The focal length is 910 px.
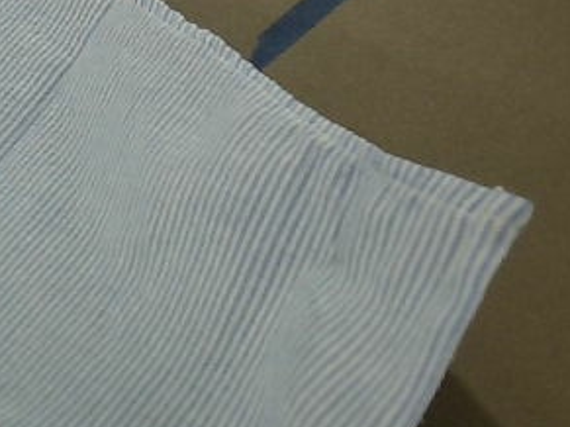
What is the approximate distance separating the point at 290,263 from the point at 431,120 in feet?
0.198

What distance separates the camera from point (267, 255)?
0.744ft

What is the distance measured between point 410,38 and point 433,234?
7.6cm

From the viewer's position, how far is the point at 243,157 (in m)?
0.239

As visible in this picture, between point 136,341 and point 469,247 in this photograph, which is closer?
point 469,247

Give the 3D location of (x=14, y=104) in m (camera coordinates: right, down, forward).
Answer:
(-0.084, -0.034, 0.274)

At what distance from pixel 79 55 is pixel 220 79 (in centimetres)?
5.1

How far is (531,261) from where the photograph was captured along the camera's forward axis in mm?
233

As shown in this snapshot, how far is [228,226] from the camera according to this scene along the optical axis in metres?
0.233

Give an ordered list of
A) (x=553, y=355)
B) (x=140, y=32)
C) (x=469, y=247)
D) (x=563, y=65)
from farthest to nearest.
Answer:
(x=140, y=32)
(x=563, y=65)
(x=553, y=355)
(x=469, y=247)

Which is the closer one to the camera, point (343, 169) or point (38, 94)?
point (343, 169)

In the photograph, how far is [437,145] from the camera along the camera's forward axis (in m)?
0.248

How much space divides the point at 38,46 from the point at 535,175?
15.5 centimetres

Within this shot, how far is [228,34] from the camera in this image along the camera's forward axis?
0.274 m

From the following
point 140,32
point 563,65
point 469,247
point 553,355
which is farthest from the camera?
point 140,32

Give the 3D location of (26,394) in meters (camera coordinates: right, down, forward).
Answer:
(-0.068, 0.048, 0.237)

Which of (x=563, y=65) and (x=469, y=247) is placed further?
(x=563, y=65)

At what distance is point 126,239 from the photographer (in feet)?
0.803

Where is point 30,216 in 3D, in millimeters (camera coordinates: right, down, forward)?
(-74, 1, 258)

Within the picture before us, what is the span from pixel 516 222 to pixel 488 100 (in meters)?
0.060

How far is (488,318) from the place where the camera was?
23.1 cm

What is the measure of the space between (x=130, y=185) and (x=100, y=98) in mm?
33

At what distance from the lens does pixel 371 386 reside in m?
0.193
